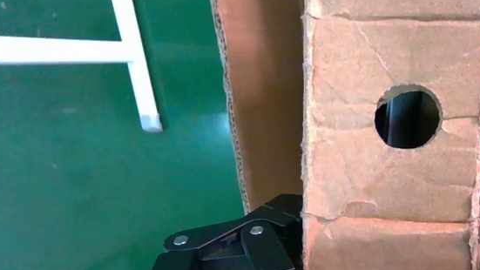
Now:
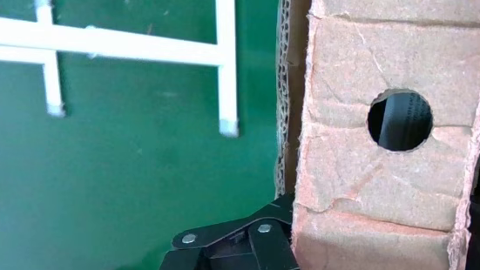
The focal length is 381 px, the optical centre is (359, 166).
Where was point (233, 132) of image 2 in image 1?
[157, 127]
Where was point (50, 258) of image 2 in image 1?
out of view
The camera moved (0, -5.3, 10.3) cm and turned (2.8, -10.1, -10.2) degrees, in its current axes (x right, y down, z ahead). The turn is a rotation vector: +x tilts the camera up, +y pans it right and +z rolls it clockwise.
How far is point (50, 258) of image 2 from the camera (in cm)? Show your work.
Same point in image 1: out of view, so can't triangulate
Depth ≈ 193.0 cm
